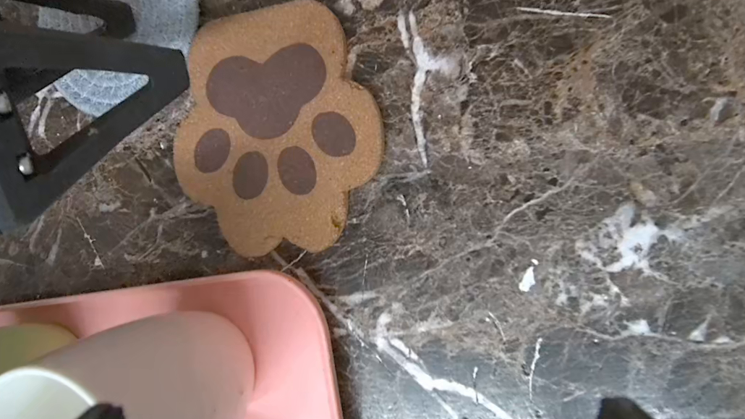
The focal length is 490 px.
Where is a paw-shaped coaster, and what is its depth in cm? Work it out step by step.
Location: (278, 140)
Edge pixels: (245, 13), (303, 248)
Span in pixels = sqrt((303 - 245)^2 + (248 - 13)^2) = 242 px
Physical span ≈ 11.8 cm
Distance = focal length * physical span / span in pixels = 490 * 11.8 / 242 = 23.9 cm
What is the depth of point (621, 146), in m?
0.213
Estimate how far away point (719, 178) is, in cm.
20.3
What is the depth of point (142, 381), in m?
0.181
